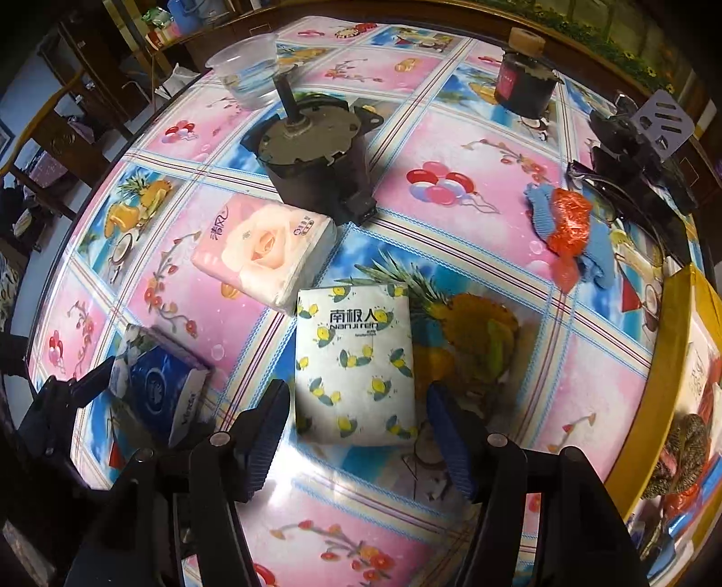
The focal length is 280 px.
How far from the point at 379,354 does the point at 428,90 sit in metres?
0.26

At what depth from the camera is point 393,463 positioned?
0.418 feet

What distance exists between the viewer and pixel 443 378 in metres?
0.14

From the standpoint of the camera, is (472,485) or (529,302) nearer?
(472,485)

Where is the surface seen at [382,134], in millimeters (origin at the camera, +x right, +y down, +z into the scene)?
(21, -141, 188)

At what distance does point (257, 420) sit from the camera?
88 mm

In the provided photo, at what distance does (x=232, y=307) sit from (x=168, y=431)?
8.7 cm

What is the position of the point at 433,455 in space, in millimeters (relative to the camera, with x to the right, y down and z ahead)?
(40, 74, 126)

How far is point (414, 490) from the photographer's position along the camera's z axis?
12.2cm

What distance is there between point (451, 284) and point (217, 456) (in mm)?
138

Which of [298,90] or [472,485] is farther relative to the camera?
[298,90]

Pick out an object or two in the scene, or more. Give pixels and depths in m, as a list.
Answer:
- lemon-print tissue pack (354, 362): 0.118 m
- patterned tablecloth (474, 217): 0.159 m

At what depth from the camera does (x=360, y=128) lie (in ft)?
0.39

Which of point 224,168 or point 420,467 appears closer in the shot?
point 420,467

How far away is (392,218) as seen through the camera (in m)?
0.17

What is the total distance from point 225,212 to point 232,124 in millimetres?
158

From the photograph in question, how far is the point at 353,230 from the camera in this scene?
0.17 metres

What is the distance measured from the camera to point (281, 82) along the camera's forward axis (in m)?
0.10
